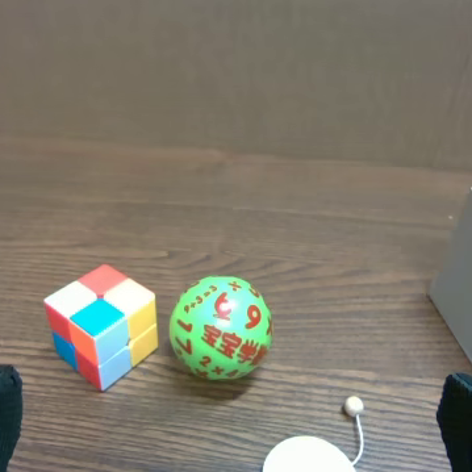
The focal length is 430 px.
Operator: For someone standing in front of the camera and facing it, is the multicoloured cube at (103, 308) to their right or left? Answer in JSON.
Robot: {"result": "right"}
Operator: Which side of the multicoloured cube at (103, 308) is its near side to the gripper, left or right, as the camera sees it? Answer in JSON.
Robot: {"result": "right"}
